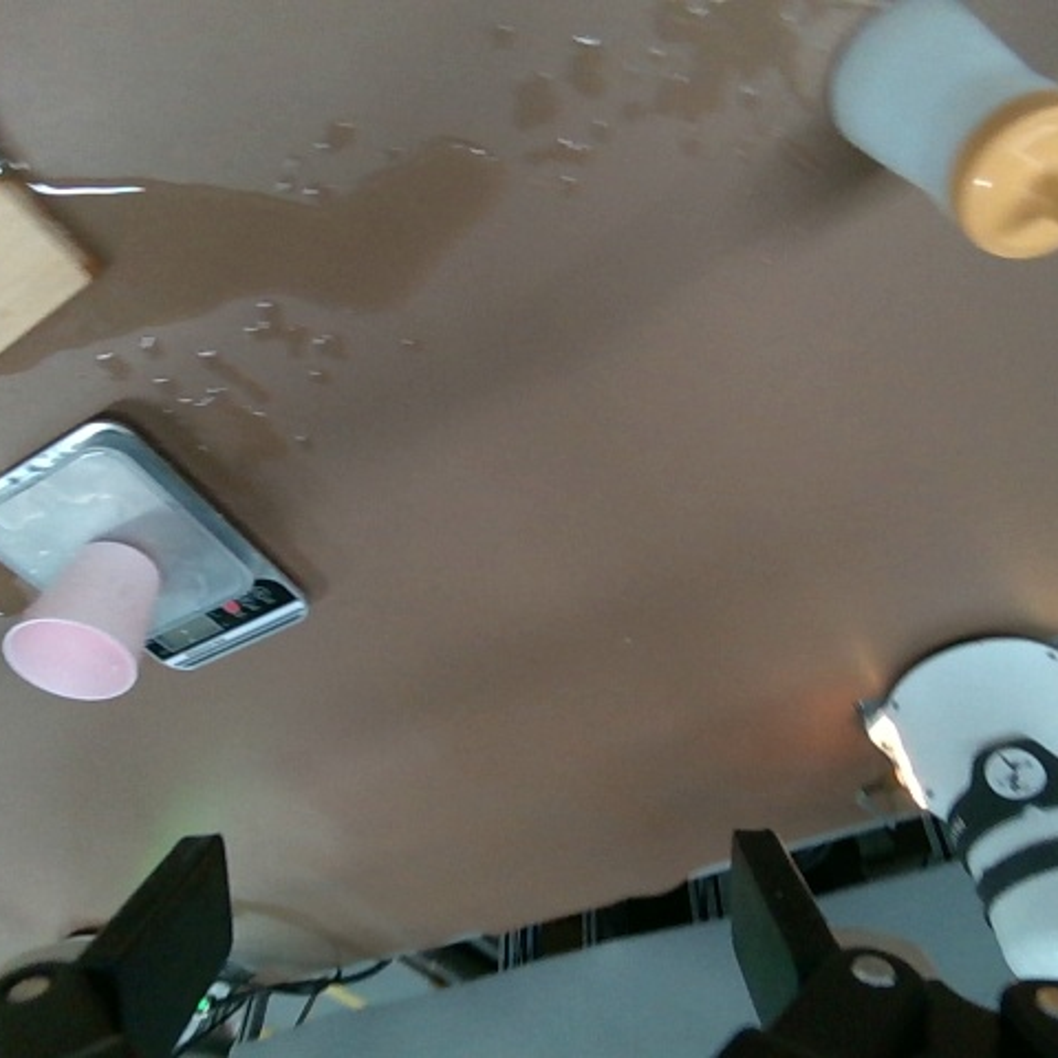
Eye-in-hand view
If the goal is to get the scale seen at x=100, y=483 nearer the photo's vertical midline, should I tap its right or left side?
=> left
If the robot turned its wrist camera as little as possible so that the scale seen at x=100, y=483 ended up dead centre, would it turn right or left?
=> left
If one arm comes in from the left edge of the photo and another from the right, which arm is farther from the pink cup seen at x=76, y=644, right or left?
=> right
